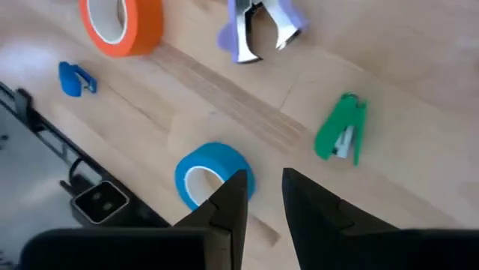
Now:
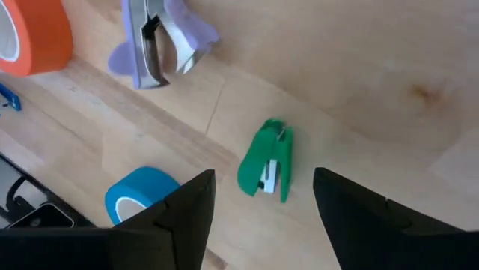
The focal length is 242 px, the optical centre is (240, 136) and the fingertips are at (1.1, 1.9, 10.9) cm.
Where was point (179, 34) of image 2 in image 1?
[283, 15]
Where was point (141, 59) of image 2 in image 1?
[241, 38]
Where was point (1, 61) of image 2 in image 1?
[104, 43]
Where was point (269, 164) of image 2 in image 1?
[345, 130]
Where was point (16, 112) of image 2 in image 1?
[91, 94]
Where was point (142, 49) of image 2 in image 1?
[243, 29]
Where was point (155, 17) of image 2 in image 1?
[259, 3]
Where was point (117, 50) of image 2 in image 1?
[223, 29]
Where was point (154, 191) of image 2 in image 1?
[225, 160]
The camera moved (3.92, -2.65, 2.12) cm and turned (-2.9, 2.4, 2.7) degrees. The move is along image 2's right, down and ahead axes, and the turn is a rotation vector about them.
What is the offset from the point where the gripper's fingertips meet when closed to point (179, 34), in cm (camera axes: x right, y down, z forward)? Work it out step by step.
Match in image 1: (283, 15)
Lens distortion: small
With the camera's turn undone = (283, 15) rotated by (2.9, -2.4, -2.7) degrees = (268, -2)
Shift in x = 268 - 179 = 89 px
Pixels from centre = 268 - 240 = 28 px
Depth = (focal length * move right - pixels from centre * move ahead) / shift = (242 * 3.92 - 28 * 2.12) / 89 = (948.64 - 59.36) / 89 = 889.28 / 89 = 10.0 cm
Right of the camera = (x - centre x) * depth / focal length = (179 - 240) * 10.0 / 242 = -2.5 cm
Down from the camera = (y - centre y) * depth / focal length = (34 - 136) * 10.0 / 242 = -4.2 cm
From the fingertips = (right, down, depth) - fingertips = (-2.5, -4.2, 10.0) - (1.1, 1.9, 10.9) = (-3.6, -6.1, -0.9) cm
If I closed now, would that point be between the fingertips? no
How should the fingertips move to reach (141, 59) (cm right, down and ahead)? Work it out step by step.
Match in image 1: (241, 38)
Lens distortion: small
With the camera's turn undone = (241, 38) rotated by (2.9, -2.4, -2.7) degrees = (226, 24)
Shift in x = 226 - 141 = 85 px
Pixels from centre = 226 - 240 = -14 px
Depth = (focal length * move right - pixels from centre * move ahead) / shift = (242 * 3.92 - (-14) * 2.12) / 85 = (948.64 - (-29.68)) / 85 = 978.32 / 85 = 11.5 cm
Right of the camera = (x - centre x) * depth / focal length = (141 - 240) * 11.5 / 242 = -4.7 cm
Down from the camera = (y - centre y) * depth / focal length = (59 - 136) * 11.5 / 242 = -3.7 cm
From the fingertips = (right, down, depth) - fingertips = (-4.7, -3.7, 11.5) - (1.1, 1.9, 10.9) = (-5.8, -5.6, 0.6) cm
If I closed now, would that point be between the fingertips? no
